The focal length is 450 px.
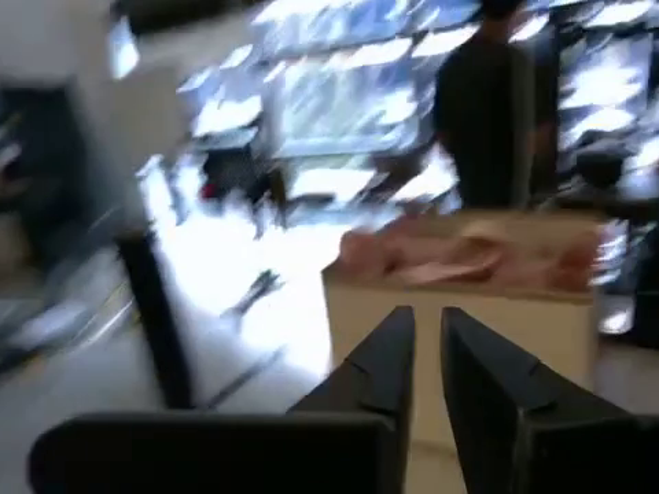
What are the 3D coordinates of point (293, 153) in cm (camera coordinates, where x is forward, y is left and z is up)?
(379.4, 29.3, 78.8)

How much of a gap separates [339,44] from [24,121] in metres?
2.525

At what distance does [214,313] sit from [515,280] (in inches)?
111.87

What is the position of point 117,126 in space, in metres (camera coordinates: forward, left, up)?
(4.221, 1.894, 1.082)

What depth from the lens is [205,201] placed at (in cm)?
398.1

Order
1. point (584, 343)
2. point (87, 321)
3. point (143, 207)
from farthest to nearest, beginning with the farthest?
point (143, 207) > point (87, 321) > point (584, 343)

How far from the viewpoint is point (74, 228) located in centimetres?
409.8

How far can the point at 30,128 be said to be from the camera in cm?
376.0

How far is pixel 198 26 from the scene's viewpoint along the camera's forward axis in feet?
12.323

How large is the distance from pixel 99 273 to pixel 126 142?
120.7 centimetres

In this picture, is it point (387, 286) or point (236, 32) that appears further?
point (236, 32)

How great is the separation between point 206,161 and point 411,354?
395.4 centimetres

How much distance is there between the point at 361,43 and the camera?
3236 millimetres

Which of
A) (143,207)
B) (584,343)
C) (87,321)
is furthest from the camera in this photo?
(143,207)

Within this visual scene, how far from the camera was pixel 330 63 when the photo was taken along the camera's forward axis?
341.7 cm

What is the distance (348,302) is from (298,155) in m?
3.393

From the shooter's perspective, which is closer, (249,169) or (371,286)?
(371,286)

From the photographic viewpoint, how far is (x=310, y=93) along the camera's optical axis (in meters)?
3.572

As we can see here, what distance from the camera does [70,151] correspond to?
404.7 centimetres

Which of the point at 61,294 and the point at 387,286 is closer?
the point at 387,286

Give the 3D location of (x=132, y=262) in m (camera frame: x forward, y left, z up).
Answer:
(1.326, 0.554, -0.046)

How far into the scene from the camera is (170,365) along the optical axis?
4.790ft

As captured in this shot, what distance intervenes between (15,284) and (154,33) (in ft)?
7.638
